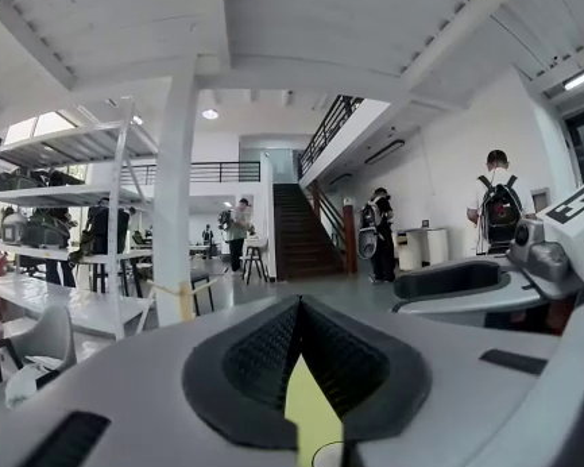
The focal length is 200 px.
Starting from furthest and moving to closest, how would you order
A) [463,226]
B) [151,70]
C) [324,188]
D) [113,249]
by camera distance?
[324,188]
[463,226]
[151,70]
[113,249]

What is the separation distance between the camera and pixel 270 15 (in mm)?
1069

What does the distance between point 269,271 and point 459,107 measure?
3.920 metres

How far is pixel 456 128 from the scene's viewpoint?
2.279m

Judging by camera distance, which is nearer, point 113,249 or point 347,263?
point 113,249

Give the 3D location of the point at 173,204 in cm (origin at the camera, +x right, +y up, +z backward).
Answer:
(-90.7, 19.6, -142.4)

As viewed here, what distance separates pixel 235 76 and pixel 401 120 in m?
2.771

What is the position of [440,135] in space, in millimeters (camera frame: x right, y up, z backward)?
(2452, 1519, -2605)

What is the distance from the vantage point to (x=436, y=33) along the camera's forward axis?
1.085 m

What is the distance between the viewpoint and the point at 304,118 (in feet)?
15.397

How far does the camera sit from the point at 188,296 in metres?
0.392

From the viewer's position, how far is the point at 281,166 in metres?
4.812

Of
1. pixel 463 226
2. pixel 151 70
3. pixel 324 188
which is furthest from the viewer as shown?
pixel 324 188

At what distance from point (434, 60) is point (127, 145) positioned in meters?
2.921

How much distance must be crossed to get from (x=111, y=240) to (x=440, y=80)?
3.599 metres

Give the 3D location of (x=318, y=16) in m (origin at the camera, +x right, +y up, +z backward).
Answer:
(0.213, 1.764, -1.091)

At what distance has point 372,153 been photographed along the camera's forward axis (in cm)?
399.3

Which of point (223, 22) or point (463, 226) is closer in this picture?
point (223, 22)

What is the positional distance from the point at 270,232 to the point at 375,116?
2469 millimetres

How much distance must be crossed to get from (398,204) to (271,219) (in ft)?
8.782

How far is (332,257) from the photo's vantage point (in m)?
4.088

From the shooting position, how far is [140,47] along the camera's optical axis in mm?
1156

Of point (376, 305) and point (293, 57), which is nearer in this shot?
point (293, 57)
